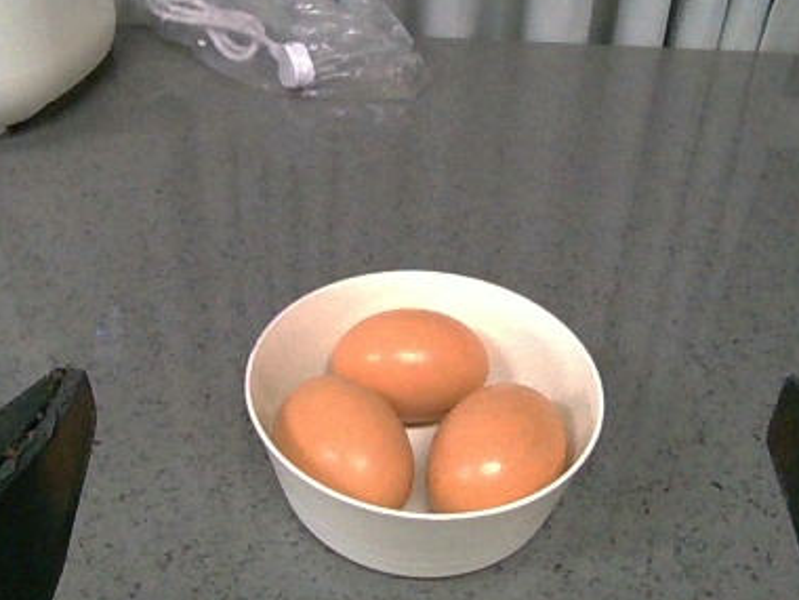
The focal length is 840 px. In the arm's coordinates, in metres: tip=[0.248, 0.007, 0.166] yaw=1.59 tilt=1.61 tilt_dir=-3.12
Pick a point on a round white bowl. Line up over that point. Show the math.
Round white bowl: at (413, 546)
Going straight down, the gripper lands: below the image
Offset right in the image ≈ 0.007 m
Offset up in the image ≈ 0.094 m
Image right, in the arm's axes = (cos(yaw), sin(yaw)) = (cos(1.59), sin(1.59)) = (-0.019, 1.000)
Image up, in the arm's axes = (-sin(yaw), cos(yaw)) = (-1.000, -0.019)
Move = offset right × image right + offset up × image up = 0.007 × (-0.019, 1.000) + 0.094 × (-1.000, -0.019) = (-0.094, 0.005) m
Goal = tip + move = (0.248, 0.007) + (-0.094, 0.005) = (0.154, 0.012) m
Length of the move = √((-0.094)² + 0.005²) = 0.094 m
Lined up before the move (within 0.02 m)? 0.094 ≥ 0.02, so no
